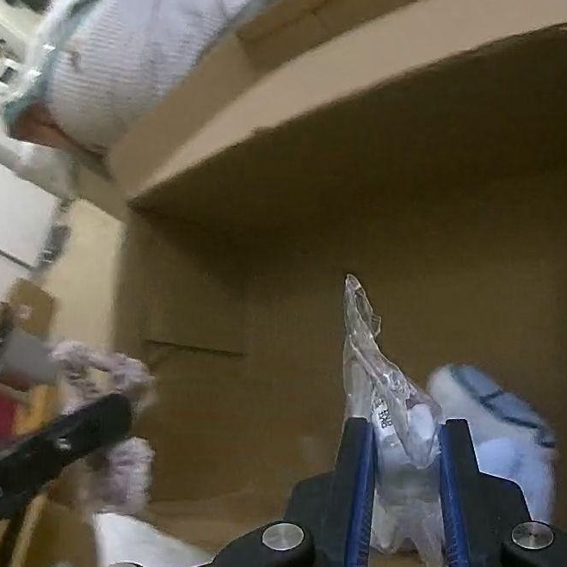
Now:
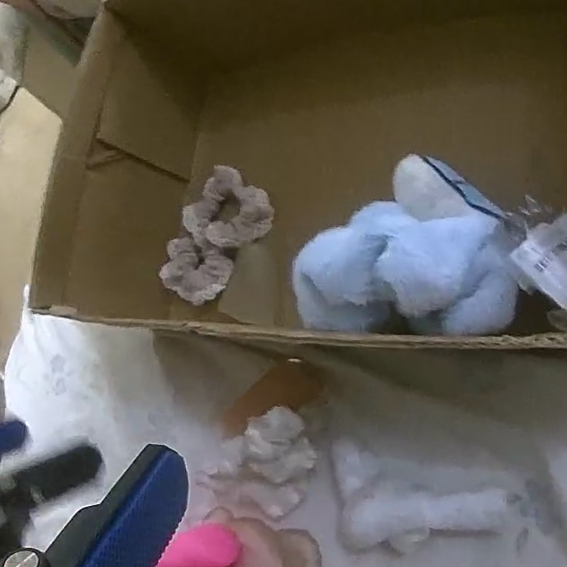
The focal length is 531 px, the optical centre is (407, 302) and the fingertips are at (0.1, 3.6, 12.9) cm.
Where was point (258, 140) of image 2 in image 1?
[306, 319]
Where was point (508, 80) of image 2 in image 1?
[537, 254]
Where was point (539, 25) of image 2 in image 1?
[565, 183]
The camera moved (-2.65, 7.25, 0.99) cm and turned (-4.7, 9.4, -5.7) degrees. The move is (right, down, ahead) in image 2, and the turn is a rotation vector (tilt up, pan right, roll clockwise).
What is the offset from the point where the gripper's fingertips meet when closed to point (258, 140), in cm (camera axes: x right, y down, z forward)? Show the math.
Match in image 1: (306, 319)
Lens distortion: too large to triangulate
Depth: about 30.1 cm
Right of the camera: about -9.0 cm
Down from the camera: about -9.8 cm
Offset = (right, down, depth) - fingertips = (-9.0, -9.8, 30.1) - (0.1, 3.6, 12.9) = (-9.1, -13.4, 17.2) cm
Would the fingertips close on that exact spot? no
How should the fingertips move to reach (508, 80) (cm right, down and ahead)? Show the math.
Match in image 1: (537, 254)
Lens distortion: too large to triangulate
Depth: about 24.7 cm
Right of the camera: about 5.1 cm
Down from the camera: about -11.2 cm
Offset = (right, down, depth) - fingertips = (5.1, -11.2, 24.7) - (0.1, 3.6, 12.9) = (5.0, -14.8, 11.8) cm
Would the fingertips close on that exact spot? no
